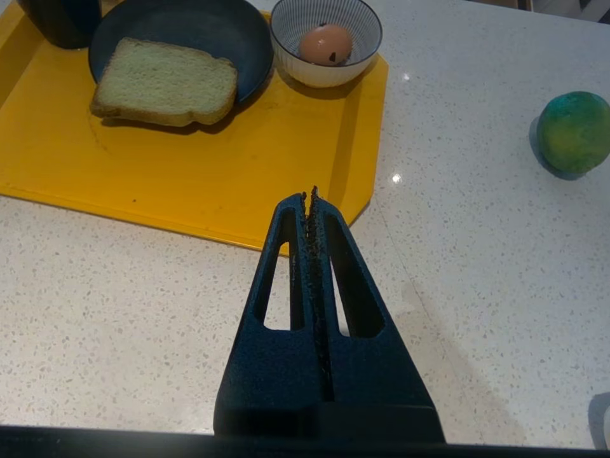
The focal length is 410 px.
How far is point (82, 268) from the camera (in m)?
0.360
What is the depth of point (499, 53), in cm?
48.6
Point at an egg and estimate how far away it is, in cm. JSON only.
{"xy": [325, 48], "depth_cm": 42.6}
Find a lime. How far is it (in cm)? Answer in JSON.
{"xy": [576, 121], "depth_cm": 37.8}
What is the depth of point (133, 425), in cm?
31.2
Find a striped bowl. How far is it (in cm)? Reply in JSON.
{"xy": [316, 75], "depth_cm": 40.1}
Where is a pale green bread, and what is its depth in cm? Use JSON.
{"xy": [166, 86], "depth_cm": 40.6}
